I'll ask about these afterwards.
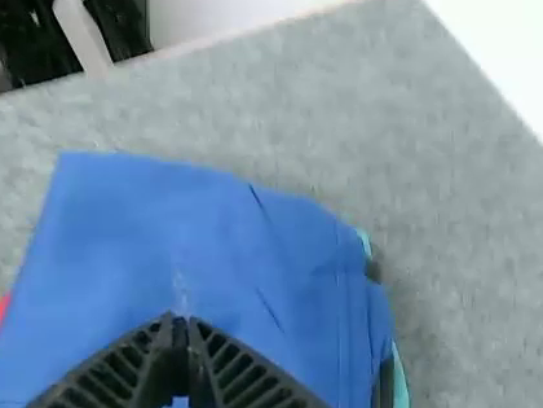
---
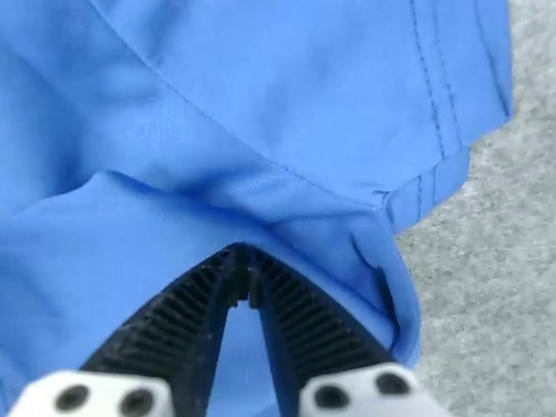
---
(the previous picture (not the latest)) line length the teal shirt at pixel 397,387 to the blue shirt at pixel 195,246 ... 13 centimeters.
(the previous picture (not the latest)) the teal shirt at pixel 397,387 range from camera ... 30 centimeters.
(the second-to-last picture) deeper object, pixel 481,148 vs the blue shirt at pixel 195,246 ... Pixel 481,148.
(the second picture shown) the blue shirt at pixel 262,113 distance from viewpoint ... 12 centimeters.
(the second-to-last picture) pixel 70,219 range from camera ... 28 centimeters.
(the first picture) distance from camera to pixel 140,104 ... 41 centimeters.
